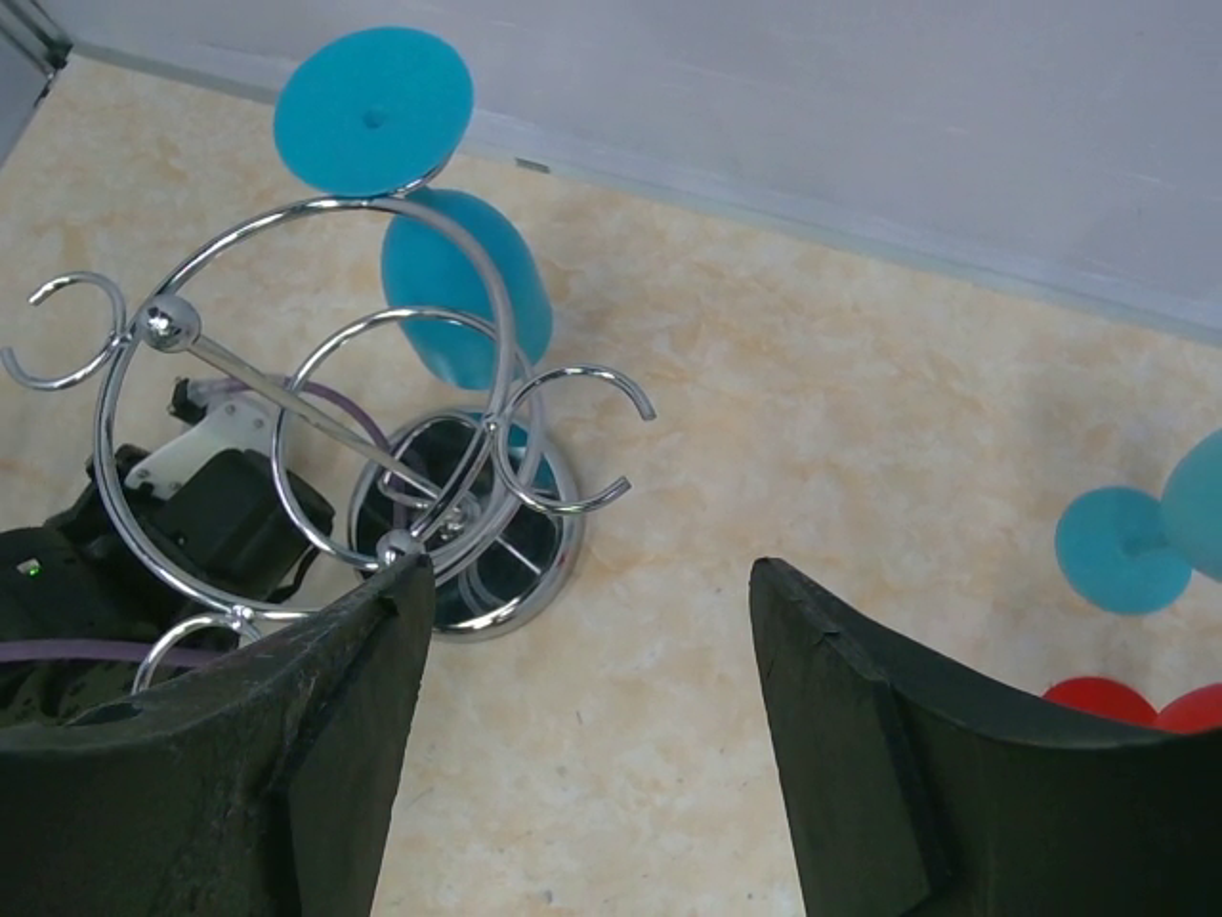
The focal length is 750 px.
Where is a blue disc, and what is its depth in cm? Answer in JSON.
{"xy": [375, 109], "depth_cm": 27.3}
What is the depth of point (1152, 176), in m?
0.40
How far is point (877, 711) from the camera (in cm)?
8.1
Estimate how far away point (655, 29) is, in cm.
43.0
